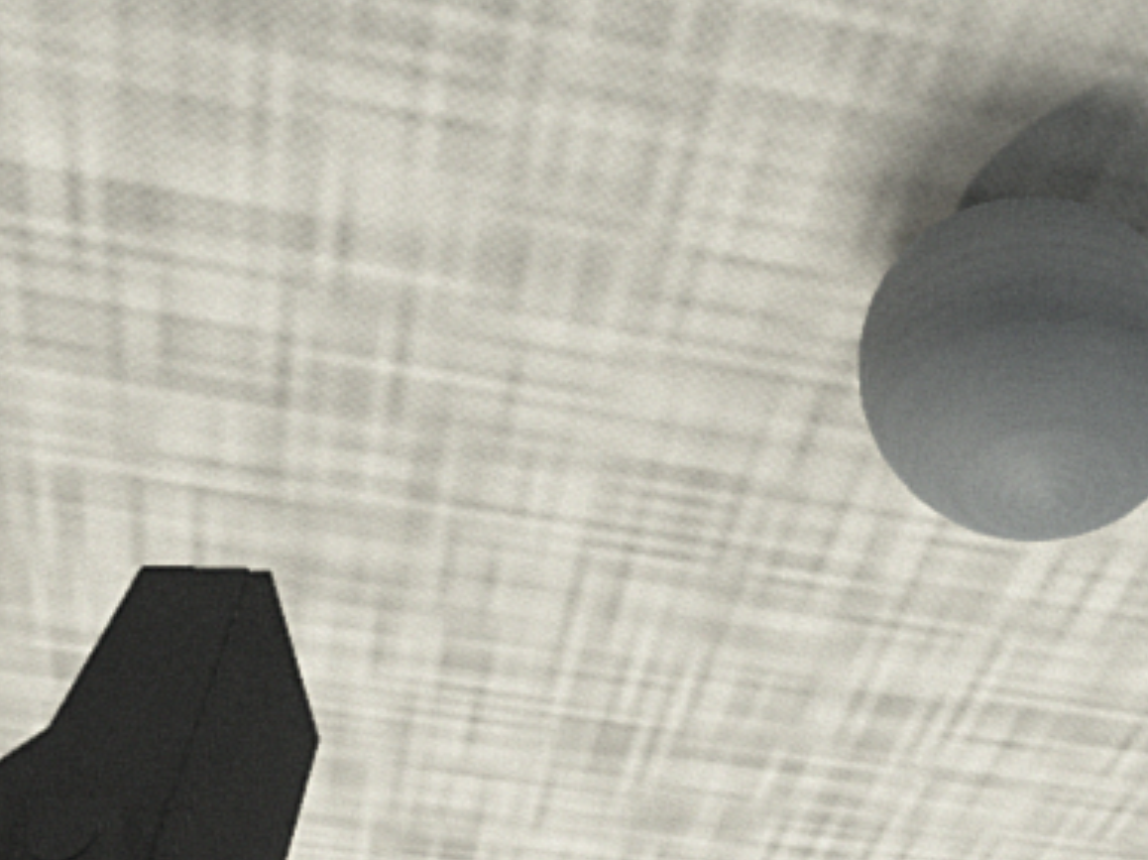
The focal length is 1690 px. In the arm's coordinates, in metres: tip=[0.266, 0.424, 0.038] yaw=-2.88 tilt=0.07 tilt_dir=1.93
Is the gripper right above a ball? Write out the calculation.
Ball: pixel (1030, 370)
Spot straight below the gripper: (800, 118)
Error right in the picture ≈ 0.024 m
Error up in the picture ≈ -0.007 m
Picture right, in the arm's axes = (cos(yaw), sin(yaw)) = (cos(-2.88), sin(-2.88)) = (-0.966, -0.259)
Picture up, in the arm's axes = (-sin(yaw), cos(yaw)) = (0.259, -0.966)
Move = error right × picture right + error up × picture up = 0.024 × (-0.966, -0.259) + (-0.007) × (0.259, -0.966) = (-0.025, 0.001) m
New position = tip + move = (0.266, 0.424) + (-0.025, 0.001) = (0.241, 0.425) m
Distance to move = √((-0.025)² + 0.001²) = 0.025 m
Lined up (within 0.02 m)? 0.025 ≥ 0.02, so no
